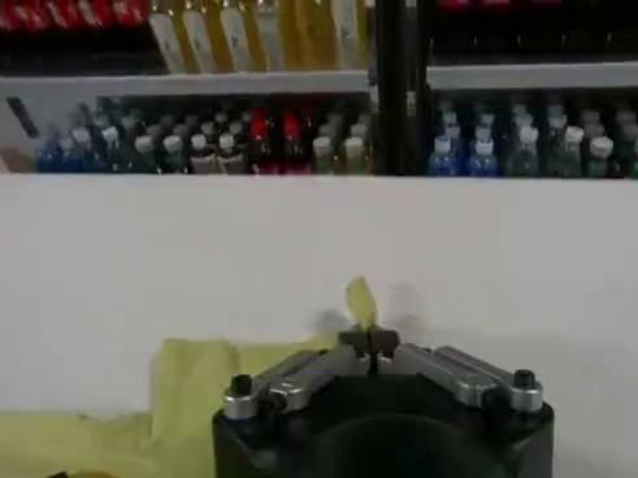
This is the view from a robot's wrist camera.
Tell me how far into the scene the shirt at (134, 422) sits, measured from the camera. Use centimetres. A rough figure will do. About 21 centimetres
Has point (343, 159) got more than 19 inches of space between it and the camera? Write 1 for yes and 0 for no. 1
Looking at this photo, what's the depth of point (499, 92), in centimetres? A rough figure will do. About 93 centimetres
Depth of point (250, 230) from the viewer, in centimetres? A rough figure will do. About 32 centimetres
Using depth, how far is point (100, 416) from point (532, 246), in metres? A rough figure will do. About 0.26 metres
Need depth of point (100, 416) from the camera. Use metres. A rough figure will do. About 0.22 metres
